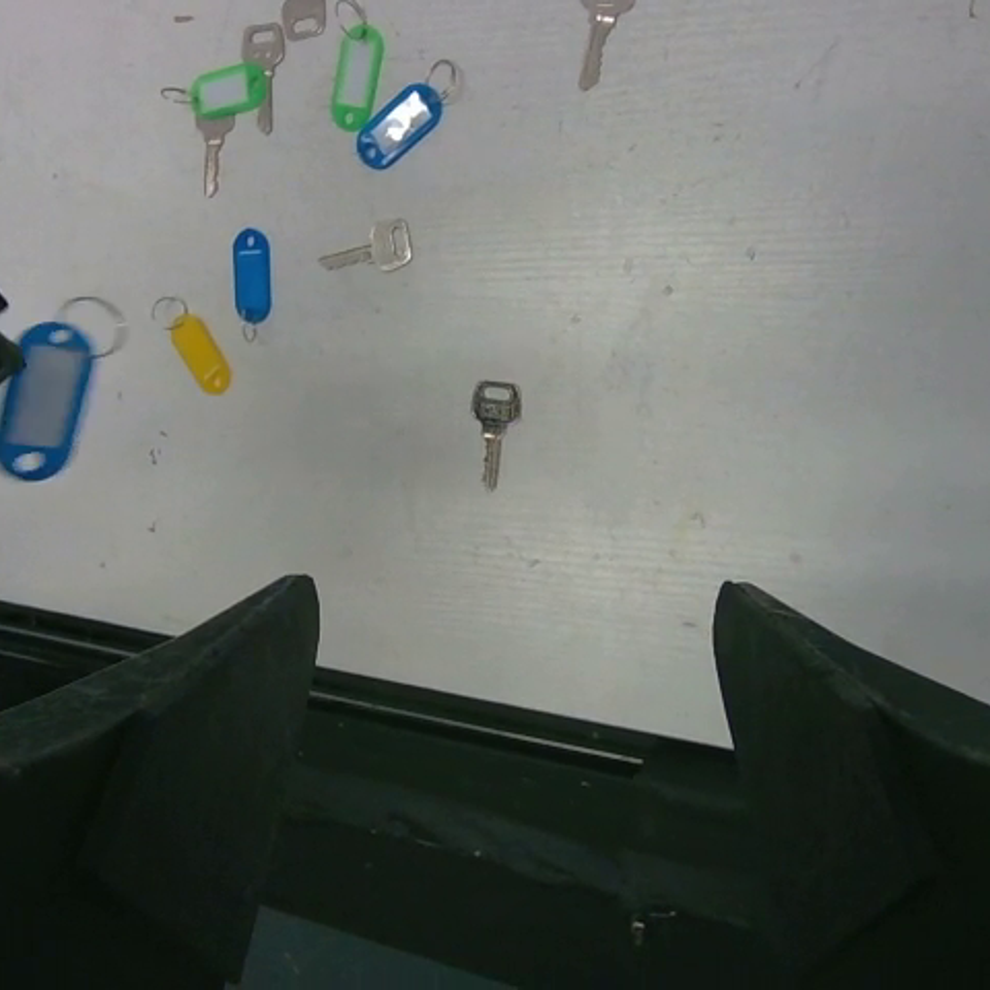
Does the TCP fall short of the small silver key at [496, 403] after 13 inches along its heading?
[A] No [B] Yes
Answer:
A
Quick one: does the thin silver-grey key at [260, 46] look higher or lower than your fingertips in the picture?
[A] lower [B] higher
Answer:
B
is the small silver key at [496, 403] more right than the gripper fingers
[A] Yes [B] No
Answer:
B
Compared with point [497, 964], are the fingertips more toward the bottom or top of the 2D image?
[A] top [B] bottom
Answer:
A
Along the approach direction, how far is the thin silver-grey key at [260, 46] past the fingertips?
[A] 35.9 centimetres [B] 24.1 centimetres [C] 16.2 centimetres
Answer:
A
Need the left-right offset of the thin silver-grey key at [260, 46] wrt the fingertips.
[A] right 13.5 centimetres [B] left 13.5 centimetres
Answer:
B
